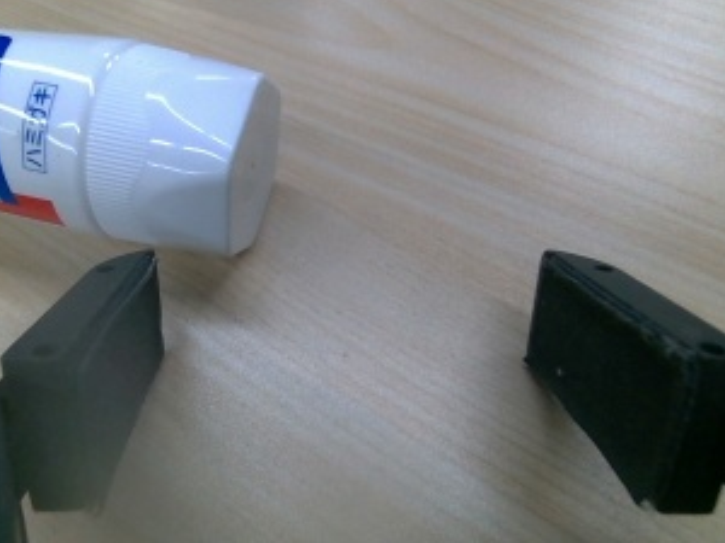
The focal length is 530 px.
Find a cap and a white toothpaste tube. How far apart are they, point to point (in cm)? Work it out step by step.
Cap: at (184, 119), depth ≈ 8.7 cm
White toothpaste tube: at (95, 133), depth ≈ 8.7 cm
Offset across the image ≈ 1.5 cm
Depth offset = 8.7 - 8.7 = 0.0 cm
Total distance = √(offset across the image² + depth offset²) = √(1.5² + 0.0²) = 1.5 cm
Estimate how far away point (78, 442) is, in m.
0.064
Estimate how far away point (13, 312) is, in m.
0.112
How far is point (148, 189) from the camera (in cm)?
8.9
